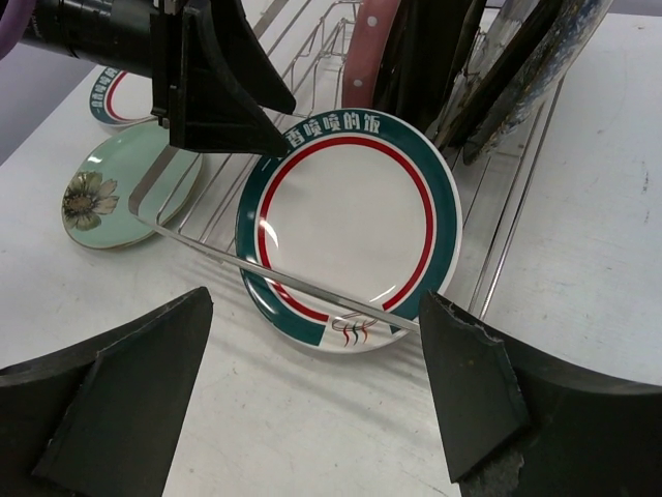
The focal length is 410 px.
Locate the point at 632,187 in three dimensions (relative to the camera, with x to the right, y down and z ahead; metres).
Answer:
(0.272, -0.060, 0.362)

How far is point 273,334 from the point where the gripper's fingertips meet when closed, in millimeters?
245

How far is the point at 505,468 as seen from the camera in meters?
0.078

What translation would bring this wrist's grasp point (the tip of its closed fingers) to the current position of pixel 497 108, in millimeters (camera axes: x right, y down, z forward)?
(108, -107, 98)

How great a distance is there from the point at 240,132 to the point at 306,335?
0.171 m

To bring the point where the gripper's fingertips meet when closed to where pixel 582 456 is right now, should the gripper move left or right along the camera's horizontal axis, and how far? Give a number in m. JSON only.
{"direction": "right", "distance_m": 0.043}

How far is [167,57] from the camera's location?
0.814 ft

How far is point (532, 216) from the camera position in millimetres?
373

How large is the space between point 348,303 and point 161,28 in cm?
20.1

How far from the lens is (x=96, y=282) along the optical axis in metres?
0.468

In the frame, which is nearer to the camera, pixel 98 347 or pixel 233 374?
pixel 98 347

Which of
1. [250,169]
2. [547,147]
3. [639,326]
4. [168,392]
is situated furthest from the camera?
[250,169]

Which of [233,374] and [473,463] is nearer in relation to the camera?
[473,463]

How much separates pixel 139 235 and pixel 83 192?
14.4 cm

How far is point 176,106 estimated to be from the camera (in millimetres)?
269

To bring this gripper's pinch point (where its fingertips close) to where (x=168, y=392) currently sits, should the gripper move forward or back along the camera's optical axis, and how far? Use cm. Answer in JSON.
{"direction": "back", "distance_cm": 3.9}

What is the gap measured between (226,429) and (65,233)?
353 mm

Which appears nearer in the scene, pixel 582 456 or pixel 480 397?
pixel 582 456

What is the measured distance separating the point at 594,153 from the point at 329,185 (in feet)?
0.854

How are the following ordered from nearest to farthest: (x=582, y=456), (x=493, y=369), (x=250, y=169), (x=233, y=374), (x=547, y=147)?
(x=582, y=456) → (x=493, y=369) → (x=233, y=374) → (x=547, y=147) → (x=250, y=169)

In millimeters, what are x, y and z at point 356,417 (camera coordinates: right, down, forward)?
(20, 133, 330)

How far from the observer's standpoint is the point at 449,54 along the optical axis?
29.6cm

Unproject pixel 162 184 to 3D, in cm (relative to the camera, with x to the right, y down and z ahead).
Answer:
(-20.9, -8.7, 50.1)

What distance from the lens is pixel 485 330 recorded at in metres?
0.103

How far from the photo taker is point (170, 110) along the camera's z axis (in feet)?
0.895

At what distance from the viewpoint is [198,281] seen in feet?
1.418

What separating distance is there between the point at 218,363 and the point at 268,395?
60mm
